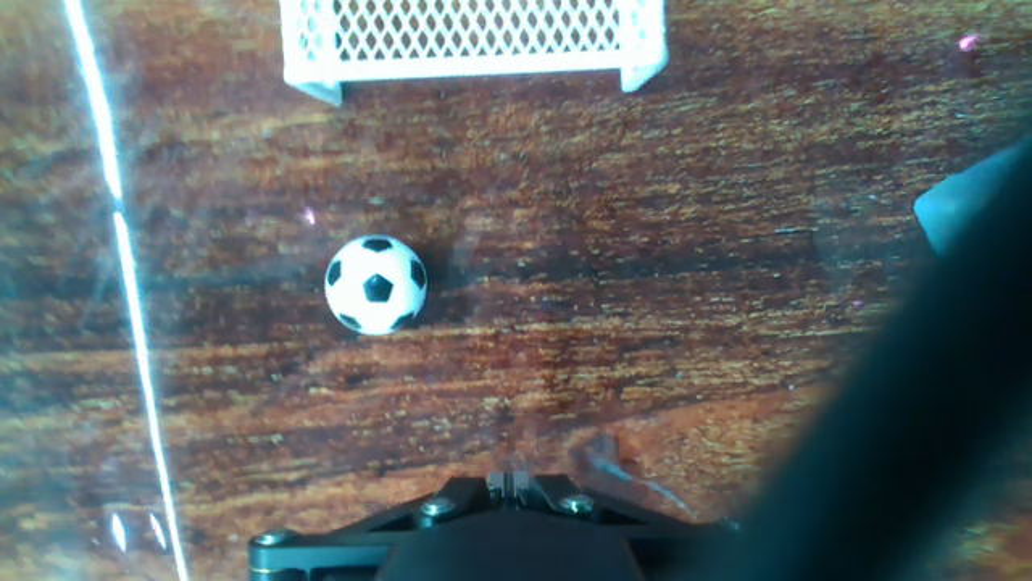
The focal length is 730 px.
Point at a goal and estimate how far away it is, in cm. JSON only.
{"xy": [352, 39], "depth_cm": 27.0}
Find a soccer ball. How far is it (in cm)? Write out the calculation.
Position in the image: (378, 271)
Opposite edges: (324, 285), (426, 285)
Apparent span = 426 - 324 = 102 px
Actual span: about 3.6 cm
Depth = focal length * actual span / apparent span = 730 * 3.6 / 102 = 25.8 cm
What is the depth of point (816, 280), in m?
0.29
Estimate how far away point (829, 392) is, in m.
0.29
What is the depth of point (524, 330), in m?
0.29
